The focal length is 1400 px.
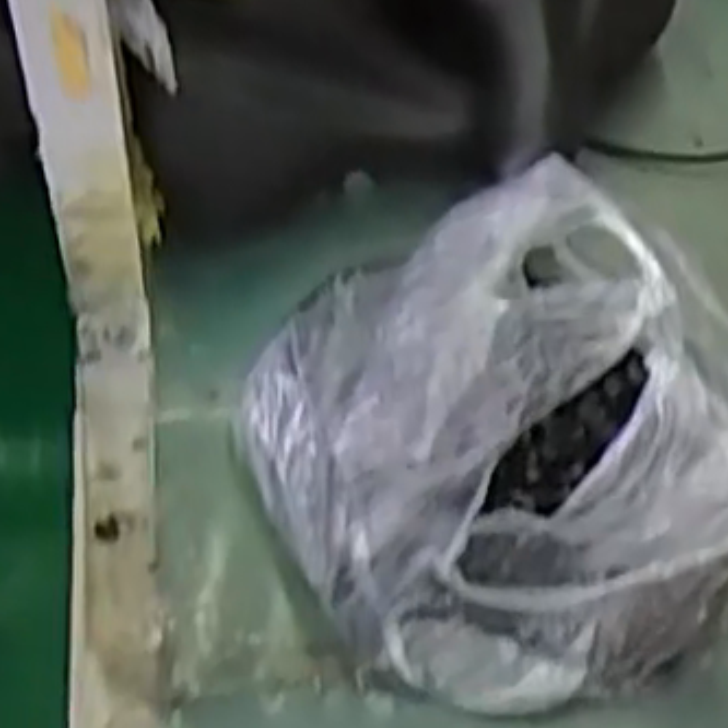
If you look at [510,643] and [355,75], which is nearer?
[510,643]

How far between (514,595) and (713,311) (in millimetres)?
191

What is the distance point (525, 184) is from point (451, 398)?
0.117 meters

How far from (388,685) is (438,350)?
0.549ft

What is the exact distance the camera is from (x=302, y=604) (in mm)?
725

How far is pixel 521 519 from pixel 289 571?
129 millimetres

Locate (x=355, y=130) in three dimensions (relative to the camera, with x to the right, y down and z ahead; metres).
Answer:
(-0.005, -0.138, 0.826)

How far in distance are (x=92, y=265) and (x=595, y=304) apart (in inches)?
11.57

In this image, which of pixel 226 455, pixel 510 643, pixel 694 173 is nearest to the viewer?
pixel 510 643

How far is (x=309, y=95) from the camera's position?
80.8 centimetres

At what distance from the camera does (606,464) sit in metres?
0.674

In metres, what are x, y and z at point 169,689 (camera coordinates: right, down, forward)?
(-0.093, 0.157, 0.707)

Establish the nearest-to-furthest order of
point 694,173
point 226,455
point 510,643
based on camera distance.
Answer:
point 510,643 < point 226,455 < point 694,173

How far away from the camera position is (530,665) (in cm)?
69.6

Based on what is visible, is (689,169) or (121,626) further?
(689,169)

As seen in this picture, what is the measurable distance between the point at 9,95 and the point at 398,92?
22.8 cm

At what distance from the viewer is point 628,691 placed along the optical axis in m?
0.713

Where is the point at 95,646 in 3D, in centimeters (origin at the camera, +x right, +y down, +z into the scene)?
(-13.1, 13.8, 71.9)

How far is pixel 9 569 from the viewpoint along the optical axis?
1.055m

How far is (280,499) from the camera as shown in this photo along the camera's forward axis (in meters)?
0.750

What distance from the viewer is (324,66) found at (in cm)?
81.3

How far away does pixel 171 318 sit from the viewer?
2.651 ft

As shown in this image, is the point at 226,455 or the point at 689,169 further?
the point at 689,169
